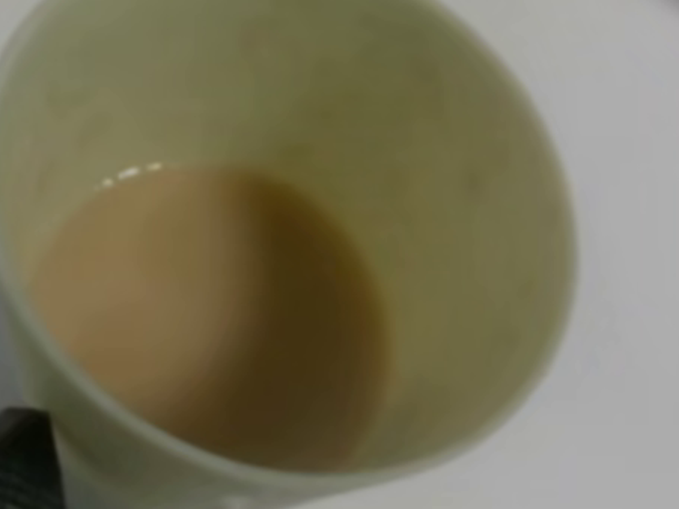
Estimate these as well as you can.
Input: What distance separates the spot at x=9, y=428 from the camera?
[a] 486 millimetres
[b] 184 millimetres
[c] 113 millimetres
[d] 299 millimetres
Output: [c] 113 millimetres
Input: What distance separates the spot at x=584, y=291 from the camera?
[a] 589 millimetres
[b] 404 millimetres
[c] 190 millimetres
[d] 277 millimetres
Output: [d] 277 millimetres
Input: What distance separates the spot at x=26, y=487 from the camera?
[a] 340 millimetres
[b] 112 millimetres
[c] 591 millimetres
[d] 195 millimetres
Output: [b] 112 millimetres
